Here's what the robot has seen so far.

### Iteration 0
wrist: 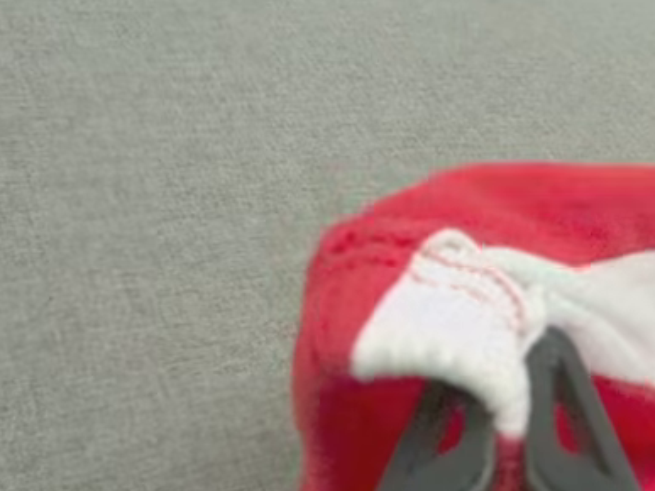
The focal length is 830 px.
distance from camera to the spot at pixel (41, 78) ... 28 cm

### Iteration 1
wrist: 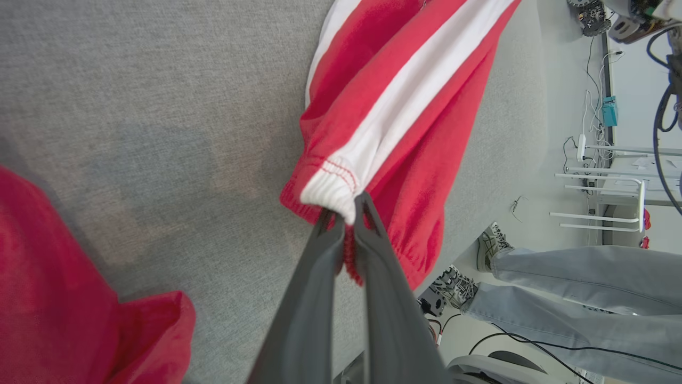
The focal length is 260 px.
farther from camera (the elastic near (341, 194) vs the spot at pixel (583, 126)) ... The spot at pixel (583, 126)
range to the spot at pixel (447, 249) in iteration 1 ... 32 cm
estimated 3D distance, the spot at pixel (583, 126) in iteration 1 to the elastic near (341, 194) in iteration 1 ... 319 cm
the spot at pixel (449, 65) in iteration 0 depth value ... 35 cm
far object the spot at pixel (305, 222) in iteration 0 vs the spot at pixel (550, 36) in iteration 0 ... The spot at pixel (550, 36) in iteration 0
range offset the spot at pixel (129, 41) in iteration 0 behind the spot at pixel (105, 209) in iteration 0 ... 6 cm
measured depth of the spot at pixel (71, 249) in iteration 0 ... 24 cm
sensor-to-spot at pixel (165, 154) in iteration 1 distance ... 14 cm
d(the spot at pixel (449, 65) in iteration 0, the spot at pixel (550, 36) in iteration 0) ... 8 cm
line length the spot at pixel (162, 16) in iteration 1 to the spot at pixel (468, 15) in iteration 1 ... 17 cm
